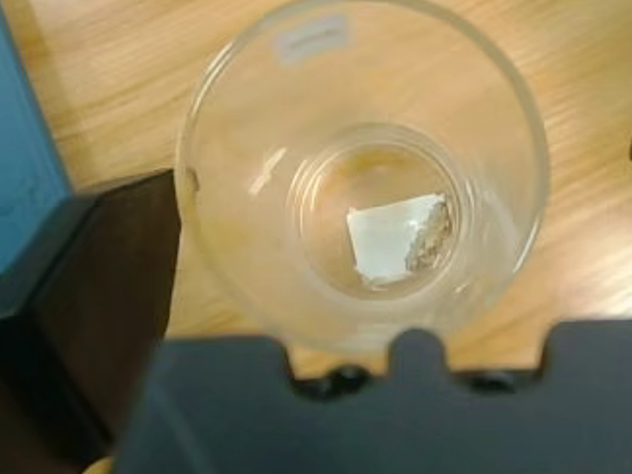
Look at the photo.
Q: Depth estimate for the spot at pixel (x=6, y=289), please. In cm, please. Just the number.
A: 8.3
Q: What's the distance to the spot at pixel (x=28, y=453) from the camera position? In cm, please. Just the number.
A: 8.4
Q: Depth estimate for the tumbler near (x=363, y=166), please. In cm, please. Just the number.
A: 19.4
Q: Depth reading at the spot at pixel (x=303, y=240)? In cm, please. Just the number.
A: 19.4
